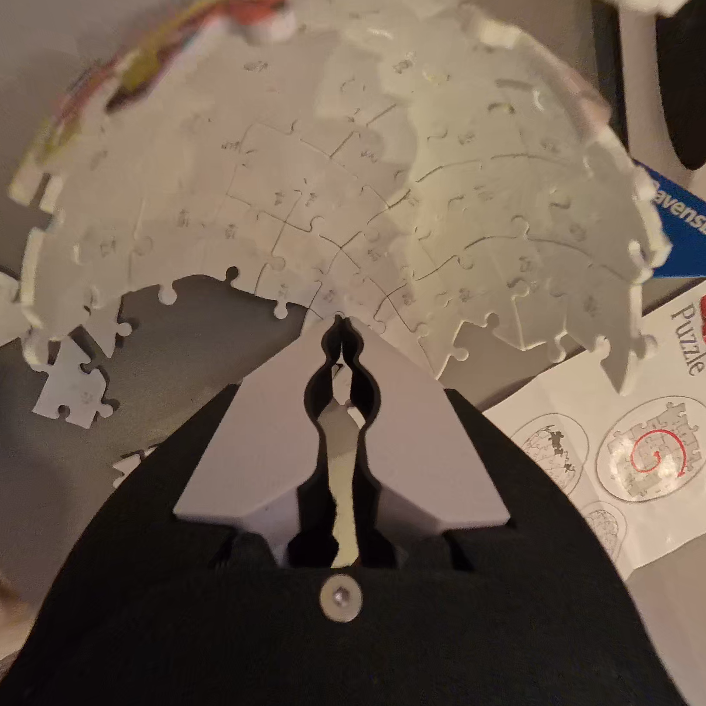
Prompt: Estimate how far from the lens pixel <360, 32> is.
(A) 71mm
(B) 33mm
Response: A

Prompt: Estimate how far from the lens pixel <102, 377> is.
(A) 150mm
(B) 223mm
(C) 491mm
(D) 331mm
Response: A

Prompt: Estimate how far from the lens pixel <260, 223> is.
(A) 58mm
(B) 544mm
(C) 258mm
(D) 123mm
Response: D

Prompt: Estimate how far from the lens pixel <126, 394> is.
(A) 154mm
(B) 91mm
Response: A

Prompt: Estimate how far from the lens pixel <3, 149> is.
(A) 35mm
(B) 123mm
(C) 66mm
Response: B

